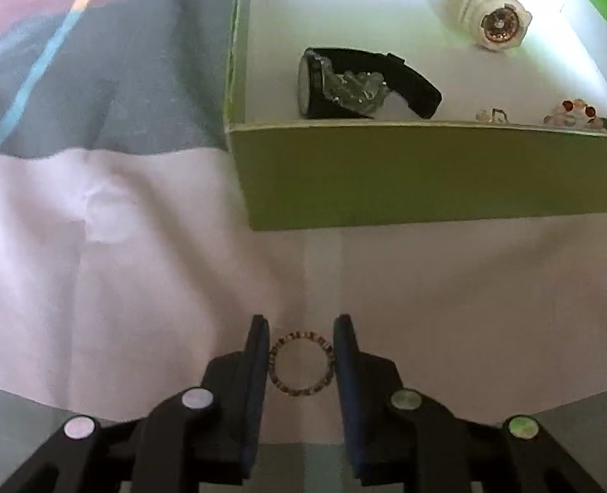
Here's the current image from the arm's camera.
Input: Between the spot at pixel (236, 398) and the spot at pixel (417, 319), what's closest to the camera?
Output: spot at pixel (236, 398)
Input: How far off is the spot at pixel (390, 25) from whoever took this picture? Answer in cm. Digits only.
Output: 22.6
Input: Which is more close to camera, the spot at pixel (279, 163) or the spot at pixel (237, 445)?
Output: spot at pixel (237, 445)
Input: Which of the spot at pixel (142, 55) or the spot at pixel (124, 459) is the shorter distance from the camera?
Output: spot at pixel (124, 459)
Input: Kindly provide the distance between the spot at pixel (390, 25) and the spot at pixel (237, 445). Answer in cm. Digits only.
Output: 25.4
